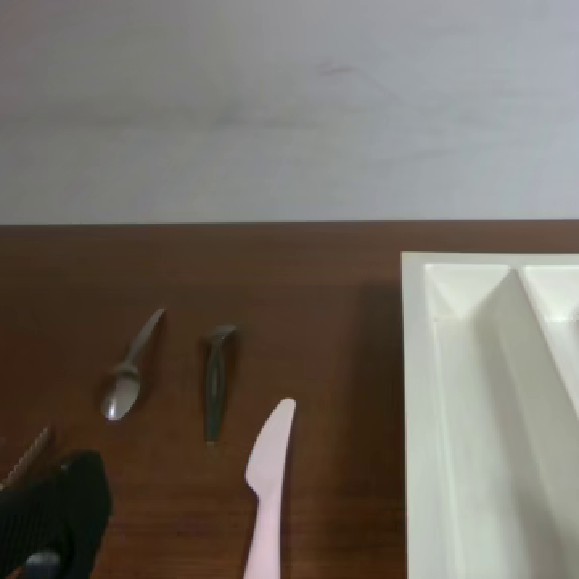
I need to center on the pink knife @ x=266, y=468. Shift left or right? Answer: left
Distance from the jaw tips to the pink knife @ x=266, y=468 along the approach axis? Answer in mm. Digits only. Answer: 157
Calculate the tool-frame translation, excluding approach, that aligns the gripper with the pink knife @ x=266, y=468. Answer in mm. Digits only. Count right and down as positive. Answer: -54, 156
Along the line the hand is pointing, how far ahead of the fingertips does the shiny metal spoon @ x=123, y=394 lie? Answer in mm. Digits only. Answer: 216
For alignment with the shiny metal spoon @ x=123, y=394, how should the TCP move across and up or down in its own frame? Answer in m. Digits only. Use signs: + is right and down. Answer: -0.160, 0.147
